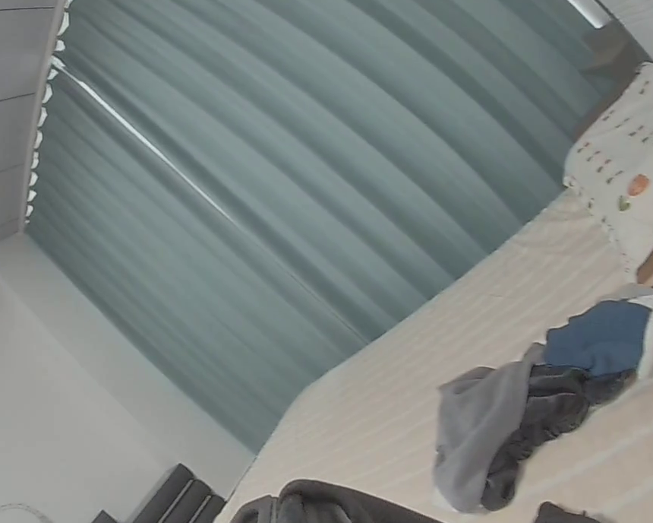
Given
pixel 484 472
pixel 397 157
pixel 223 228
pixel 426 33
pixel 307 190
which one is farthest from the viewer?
pixel 223 228

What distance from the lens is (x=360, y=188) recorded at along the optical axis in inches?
68.47

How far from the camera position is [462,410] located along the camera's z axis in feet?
1.872

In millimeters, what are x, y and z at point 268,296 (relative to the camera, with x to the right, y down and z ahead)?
(-325, 198, 2189)

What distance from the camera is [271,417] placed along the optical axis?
2661 mm

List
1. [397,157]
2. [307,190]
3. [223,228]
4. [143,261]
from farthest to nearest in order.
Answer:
[143,261] → [223,228] → [307,190] → [397,157]

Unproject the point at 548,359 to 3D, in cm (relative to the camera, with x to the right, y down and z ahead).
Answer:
(34.2, 14.3, 55.5)

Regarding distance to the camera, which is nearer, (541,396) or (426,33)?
(541,396)

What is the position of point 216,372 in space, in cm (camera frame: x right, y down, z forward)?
(-77.7, 79.3, 266.3)

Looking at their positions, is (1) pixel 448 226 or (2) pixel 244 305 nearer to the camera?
(1) pixel 448 226

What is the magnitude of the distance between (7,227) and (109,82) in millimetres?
1771

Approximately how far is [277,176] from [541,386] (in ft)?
5.088

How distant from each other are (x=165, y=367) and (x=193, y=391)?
0.969ft

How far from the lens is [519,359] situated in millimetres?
734

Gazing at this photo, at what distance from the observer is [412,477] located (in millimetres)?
705

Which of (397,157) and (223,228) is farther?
(223,228)

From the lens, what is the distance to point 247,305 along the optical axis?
89.66 inches

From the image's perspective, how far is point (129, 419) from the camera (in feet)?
8.537

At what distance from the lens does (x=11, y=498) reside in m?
1.968

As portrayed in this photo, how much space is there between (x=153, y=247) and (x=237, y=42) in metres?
1.349

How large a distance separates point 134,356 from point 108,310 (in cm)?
43.3

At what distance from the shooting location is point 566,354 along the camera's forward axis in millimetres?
525

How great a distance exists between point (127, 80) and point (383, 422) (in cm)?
207.3
